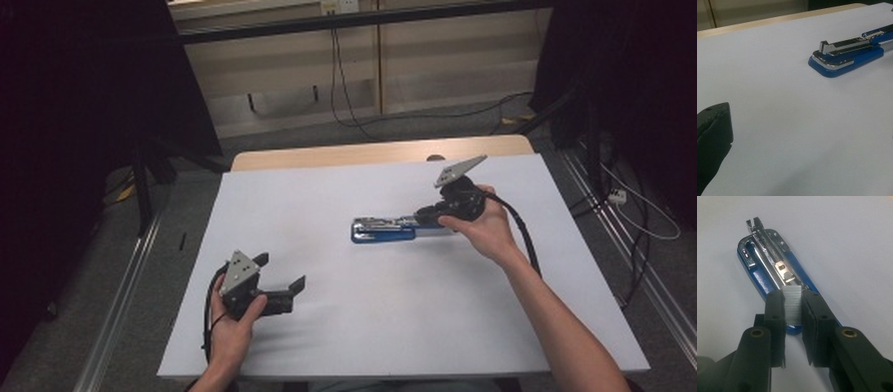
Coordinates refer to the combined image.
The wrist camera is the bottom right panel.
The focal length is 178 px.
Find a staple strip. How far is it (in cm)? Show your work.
Location: (791, 303)
Edge pixels: (792, 285), (792, 326)
Size in the image = 326 − 285 = 41 px
True size ≈ 2.3 cm
Depth = focal length × true size / size in the image = 178 × 2.3 / 41 = 10.0 cm
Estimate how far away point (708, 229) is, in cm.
25.5
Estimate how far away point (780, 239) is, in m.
0.21
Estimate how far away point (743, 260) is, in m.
0.21
